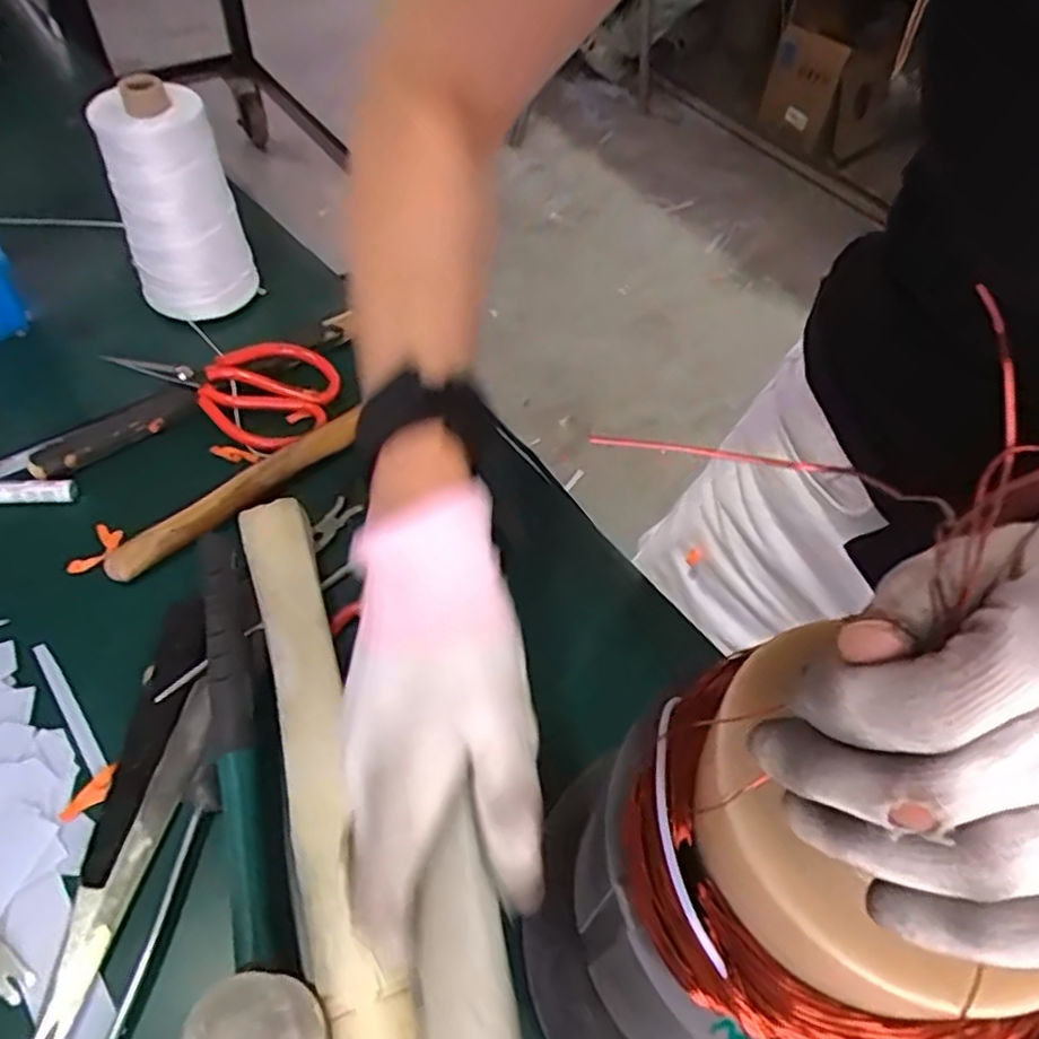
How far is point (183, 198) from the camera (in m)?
0.53
